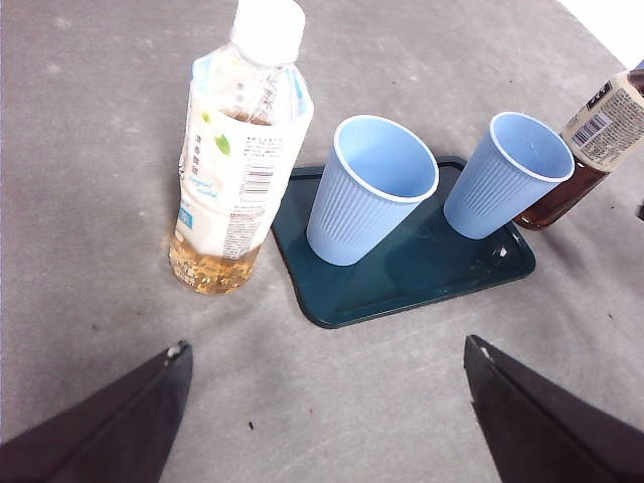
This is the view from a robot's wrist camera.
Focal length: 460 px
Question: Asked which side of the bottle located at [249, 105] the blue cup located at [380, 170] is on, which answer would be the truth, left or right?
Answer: Right

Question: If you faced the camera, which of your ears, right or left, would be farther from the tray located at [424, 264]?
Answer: Right

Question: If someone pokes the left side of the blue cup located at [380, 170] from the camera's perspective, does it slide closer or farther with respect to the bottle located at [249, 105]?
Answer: Farther

